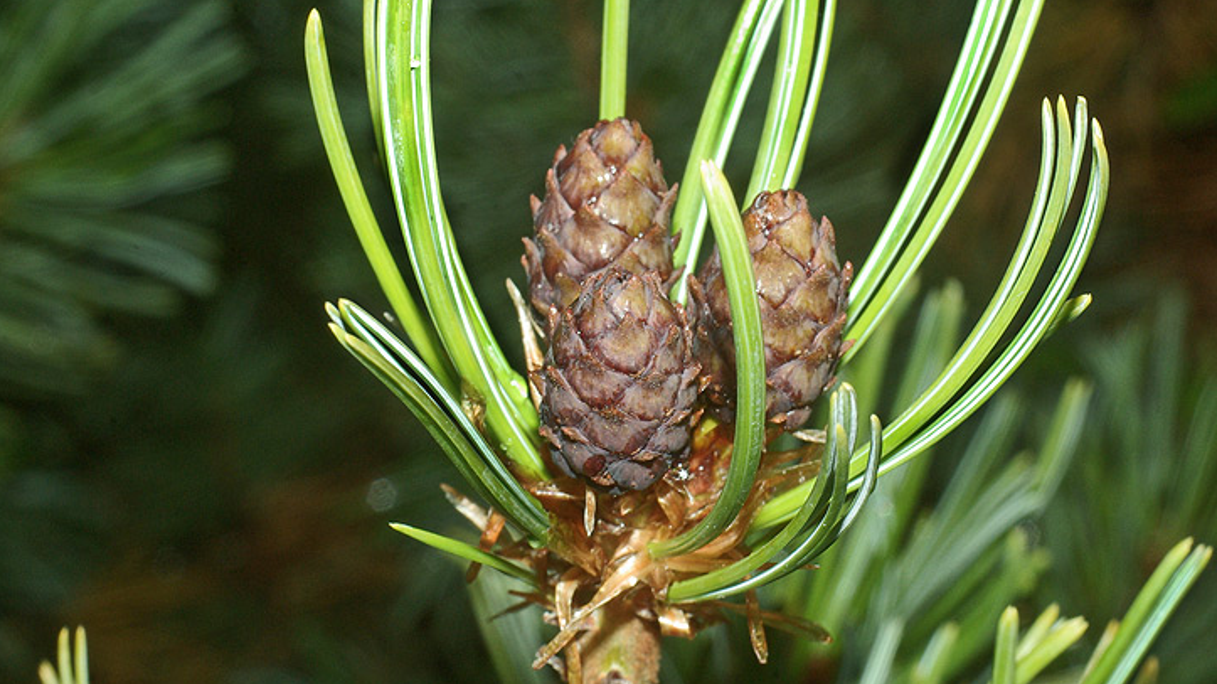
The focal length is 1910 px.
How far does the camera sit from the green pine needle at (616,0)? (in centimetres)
about 16.0 cm
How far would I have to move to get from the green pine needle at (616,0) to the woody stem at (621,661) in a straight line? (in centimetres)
about 5.4 cm
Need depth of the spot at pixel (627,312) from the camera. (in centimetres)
about 13.9 cm
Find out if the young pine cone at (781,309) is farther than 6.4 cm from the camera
yep
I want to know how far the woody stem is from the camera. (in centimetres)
about 15.4 cm
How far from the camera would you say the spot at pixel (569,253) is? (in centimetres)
about 14.8 cm
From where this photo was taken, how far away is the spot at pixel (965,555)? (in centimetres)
about 19.3 cm
